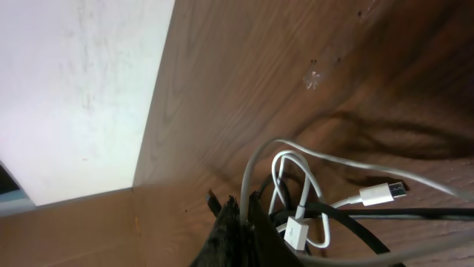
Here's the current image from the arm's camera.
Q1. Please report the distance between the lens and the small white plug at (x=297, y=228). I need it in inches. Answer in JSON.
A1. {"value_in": 7.1}

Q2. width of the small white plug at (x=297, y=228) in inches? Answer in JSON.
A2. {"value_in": 0.6}

